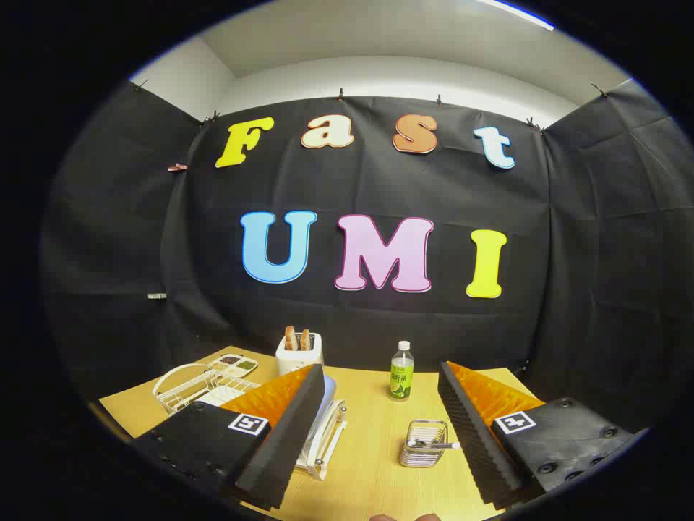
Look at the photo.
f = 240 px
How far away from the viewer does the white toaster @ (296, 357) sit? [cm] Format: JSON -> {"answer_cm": 53.5}
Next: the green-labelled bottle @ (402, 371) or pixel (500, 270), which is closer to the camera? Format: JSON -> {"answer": "green-labelled bottle @ (402, 371)"}
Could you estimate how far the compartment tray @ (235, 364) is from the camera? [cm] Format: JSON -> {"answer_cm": 68.3}
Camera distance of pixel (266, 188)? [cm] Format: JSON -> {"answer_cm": 88.4}
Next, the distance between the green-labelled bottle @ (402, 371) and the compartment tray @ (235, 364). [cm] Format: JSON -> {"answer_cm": 56.6}
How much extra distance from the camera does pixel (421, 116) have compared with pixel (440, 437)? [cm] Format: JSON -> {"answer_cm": 53.9}
